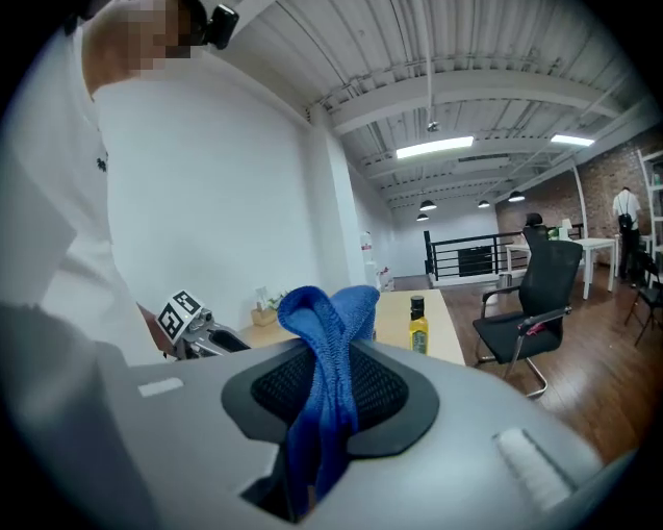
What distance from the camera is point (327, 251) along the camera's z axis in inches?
62.72

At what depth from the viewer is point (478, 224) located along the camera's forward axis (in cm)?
407.6

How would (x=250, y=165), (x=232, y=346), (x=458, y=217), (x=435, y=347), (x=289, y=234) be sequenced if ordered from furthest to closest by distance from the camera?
(x=458, y=217), (x=289, y=234), (x=250, y=165), (x=435, y=347), (x=232, y=346)

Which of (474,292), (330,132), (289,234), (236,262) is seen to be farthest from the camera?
(474,292)

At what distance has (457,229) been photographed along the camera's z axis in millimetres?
4416

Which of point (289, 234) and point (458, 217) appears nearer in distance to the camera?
point (289, 234)

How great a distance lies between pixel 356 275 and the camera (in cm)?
168.2

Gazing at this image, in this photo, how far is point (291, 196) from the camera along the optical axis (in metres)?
1.284

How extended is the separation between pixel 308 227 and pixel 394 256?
15.111 feet

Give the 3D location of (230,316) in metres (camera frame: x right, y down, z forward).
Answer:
(-0.548, 0.279, 0.751)

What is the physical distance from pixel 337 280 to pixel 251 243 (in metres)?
0.923

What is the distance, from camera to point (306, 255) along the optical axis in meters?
1.383

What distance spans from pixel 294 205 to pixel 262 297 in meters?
0.830

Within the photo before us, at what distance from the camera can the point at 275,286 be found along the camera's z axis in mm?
1055

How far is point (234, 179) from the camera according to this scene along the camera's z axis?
829mm

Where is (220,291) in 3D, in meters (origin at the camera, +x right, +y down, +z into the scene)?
(-0.585, 0.139, 0.724)

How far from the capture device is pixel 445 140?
4.874 feet

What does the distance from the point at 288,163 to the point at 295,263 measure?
92.5 cm

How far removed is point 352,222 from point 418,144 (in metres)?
1.532

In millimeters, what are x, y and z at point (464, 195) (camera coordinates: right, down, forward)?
(4541, -2364, 4115)

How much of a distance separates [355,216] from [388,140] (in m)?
1.860

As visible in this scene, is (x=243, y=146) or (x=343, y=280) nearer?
(x=243, y=146)
